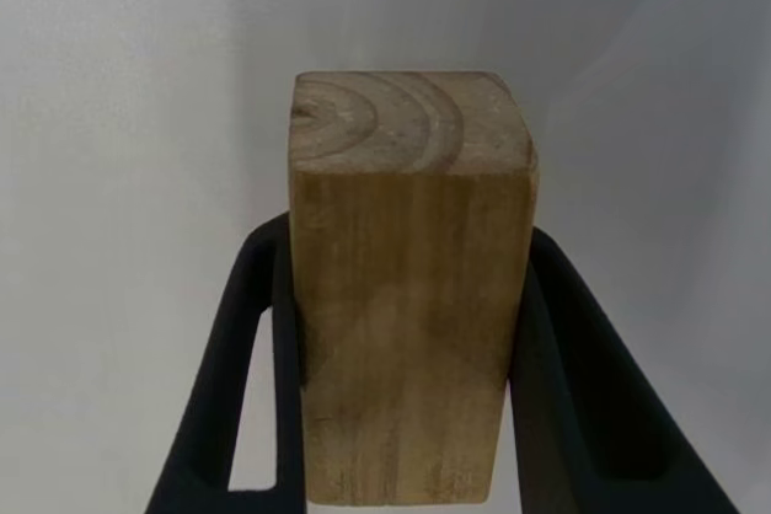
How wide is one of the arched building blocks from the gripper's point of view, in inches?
1.1
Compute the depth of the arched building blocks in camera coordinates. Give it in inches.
4.0
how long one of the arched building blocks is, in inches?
2.6
